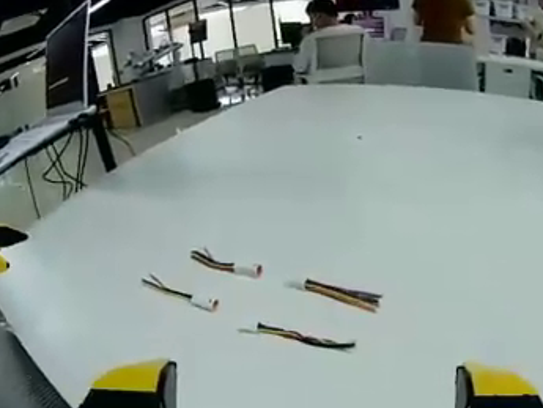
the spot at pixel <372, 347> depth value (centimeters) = 21.9
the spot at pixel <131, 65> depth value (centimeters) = 496.9
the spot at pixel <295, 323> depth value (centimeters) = 25.4
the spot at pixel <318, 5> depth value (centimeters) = 217.7
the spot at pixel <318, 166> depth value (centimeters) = 51.6
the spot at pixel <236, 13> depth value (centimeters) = 557.8
